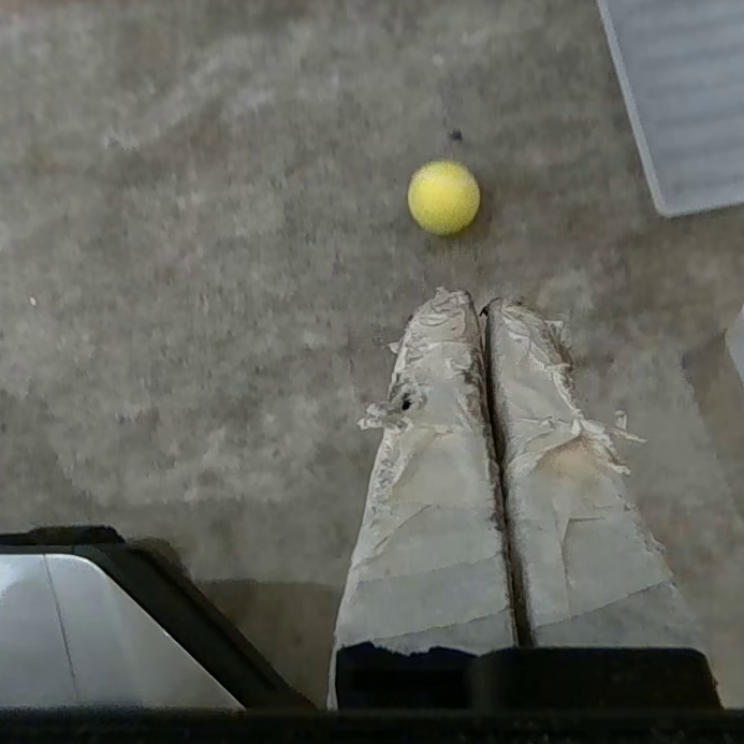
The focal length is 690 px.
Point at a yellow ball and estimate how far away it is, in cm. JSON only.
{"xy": [443, 189], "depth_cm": 62.6}
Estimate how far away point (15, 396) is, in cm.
68.1
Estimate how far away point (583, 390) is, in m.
0.64
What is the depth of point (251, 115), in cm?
71.9
